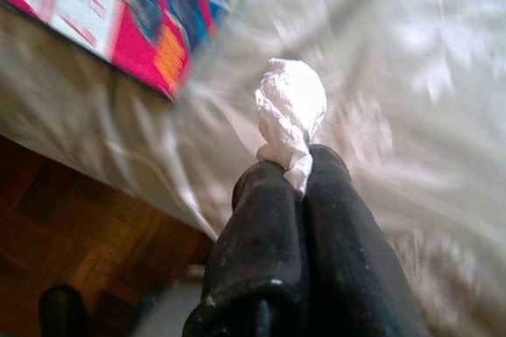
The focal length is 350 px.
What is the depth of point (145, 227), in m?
0.803
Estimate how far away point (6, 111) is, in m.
0.288
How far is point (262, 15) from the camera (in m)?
0.249
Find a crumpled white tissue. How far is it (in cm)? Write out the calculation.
Pixel: (291, 109)
Endpoints: (259, 117), (315, 131)
Span in pixels = sqrt((315 - 259)**2 + (131 - 117)**2) = 58 px
Actual span ~ 1.5 cm
Distance from the camera = focal length * actual span / span in pixels = 350 * 1.5 / 58 = 9.1 cm
